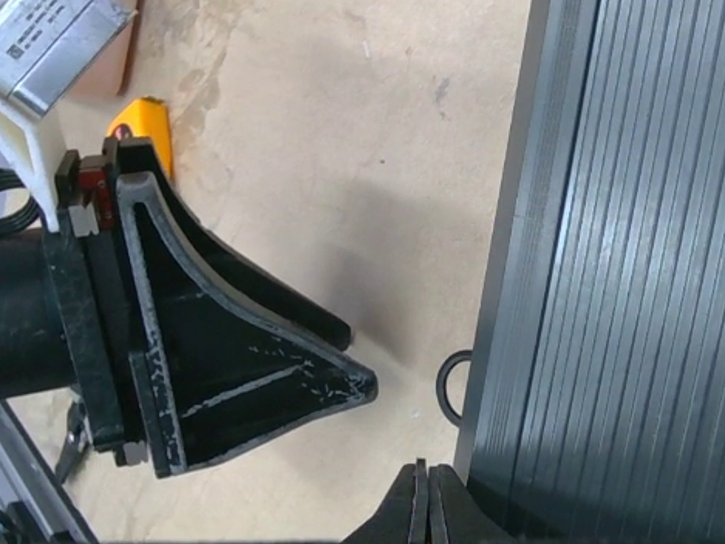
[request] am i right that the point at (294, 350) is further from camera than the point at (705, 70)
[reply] Yes
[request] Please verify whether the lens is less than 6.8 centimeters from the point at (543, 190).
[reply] No
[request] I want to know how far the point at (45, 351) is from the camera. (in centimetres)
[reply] 22.7 centimeters
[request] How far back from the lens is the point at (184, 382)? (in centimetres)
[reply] 23.6 centimeters
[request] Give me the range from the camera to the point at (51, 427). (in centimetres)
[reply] 57.0 centimeters
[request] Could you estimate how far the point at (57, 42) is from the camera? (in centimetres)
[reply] 19.9 centimeters
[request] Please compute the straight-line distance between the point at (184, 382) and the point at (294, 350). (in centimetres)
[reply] 3.9 centimeters
